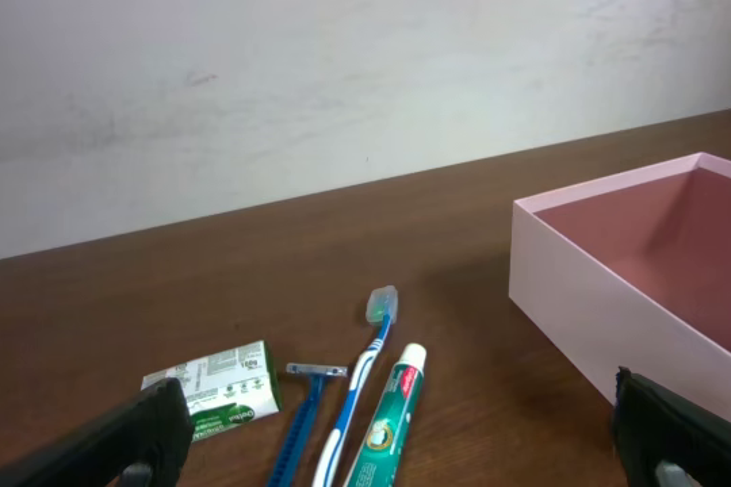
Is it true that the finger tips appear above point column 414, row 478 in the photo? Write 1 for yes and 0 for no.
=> 1.
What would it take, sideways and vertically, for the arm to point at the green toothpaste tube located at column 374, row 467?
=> Just 1.6 centimetres to the left and 14.7 centimetres down.
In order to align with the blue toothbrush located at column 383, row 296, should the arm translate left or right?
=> Left for the blue toothbrush located at column 383, row 296.
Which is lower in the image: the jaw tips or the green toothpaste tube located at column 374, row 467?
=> The green toothpaste tube located at column 374, row 467 is lower in the image.
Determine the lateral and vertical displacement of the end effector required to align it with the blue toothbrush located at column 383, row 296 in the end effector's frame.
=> In the gripper's frame, pointing the fingers straight at the blue toothbrush located at column 383, row 296 calls for a shift of 1.7 centimetres to the left and 13.5 centimetres down.
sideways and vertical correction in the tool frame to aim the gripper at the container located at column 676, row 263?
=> To center the container located at column 676, row 263 on the tool axis, the gripper moves 24.8 centimetres to the right and 11.8 centimetres down.
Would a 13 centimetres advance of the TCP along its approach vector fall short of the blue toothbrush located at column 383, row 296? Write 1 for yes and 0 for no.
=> 1
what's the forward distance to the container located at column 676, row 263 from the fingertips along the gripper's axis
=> Roughly 28.0 centimetres ahead of the tips.
